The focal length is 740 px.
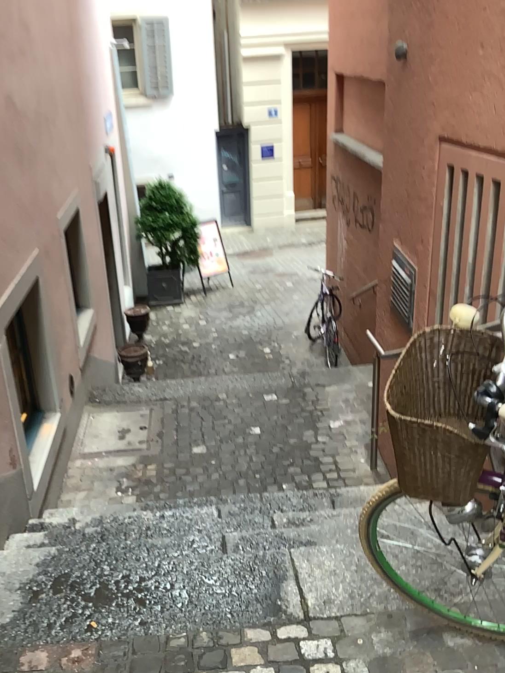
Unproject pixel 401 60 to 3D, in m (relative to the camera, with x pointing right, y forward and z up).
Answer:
(0.79, 4.04, 1.48)

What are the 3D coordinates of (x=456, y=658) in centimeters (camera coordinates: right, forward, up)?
(60, 219, -96)

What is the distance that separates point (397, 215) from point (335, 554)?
87.6 inches

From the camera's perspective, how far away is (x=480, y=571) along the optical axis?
6.80 feet

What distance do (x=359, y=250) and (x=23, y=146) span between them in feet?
7.11

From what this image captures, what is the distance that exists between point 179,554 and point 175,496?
4.77ft

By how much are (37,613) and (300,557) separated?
974 millimetres

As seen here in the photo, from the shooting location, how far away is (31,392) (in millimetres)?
4378

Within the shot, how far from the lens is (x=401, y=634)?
231 cm

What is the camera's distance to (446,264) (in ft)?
11.3

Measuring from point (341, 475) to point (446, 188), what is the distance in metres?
1.94

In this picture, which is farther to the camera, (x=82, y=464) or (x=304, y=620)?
(x=82, y=464)

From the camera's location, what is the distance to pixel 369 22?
419 cm

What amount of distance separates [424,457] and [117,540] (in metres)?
1.72

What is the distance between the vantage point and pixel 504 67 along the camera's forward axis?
9.13 feet

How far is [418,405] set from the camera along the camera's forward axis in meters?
1.99

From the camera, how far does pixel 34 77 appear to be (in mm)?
4834

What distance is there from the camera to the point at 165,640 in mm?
2316

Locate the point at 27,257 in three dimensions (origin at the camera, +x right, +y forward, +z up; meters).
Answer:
(-1.33, 4.33, 0.47)
